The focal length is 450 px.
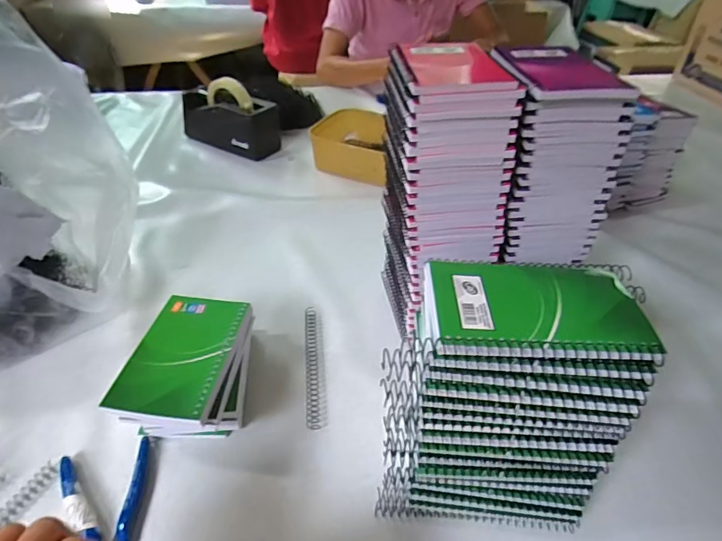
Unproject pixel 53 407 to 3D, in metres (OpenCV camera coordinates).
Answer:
(-0.299, 0.133, 0.440)

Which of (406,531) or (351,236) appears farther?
(351,236)

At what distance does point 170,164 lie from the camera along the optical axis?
835 millimetres

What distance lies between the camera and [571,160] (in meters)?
0.399

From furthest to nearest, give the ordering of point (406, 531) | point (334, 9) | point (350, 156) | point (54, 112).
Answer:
point (334, 9) → point (350, 156) → point (54, 112) → point (406, 531)

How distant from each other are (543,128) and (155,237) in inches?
21.63

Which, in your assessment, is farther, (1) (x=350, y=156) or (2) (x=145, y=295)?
(1) (x=350, y=156)

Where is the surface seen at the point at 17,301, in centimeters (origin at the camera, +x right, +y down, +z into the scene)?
(-37.7, 3.4, 49.8)

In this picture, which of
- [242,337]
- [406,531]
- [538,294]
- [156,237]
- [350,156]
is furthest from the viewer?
[350,156]

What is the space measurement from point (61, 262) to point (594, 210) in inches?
25.55

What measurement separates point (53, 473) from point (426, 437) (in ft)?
1.074

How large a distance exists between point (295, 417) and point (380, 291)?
205mm

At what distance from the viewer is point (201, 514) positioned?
37.4 centimetres

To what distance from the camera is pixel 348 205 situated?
2.451 ft

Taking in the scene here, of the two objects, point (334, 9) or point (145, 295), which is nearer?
point (145, 295)

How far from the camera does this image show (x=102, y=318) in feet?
1.735

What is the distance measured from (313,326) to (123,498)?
24.2 centimetres

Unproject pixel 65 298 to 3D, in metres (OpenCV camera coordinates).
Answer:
(-0.330, 0.032, 0.505)

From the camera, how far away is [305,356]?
49.0 cm

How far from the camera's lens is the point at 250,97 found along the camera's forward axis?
0.837 m

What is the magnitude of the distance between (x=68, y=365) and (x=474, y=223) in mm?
441

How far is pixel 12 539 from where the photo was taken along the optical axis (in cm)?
23.3

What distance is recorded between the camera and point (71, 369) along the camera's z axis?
47.3 cm
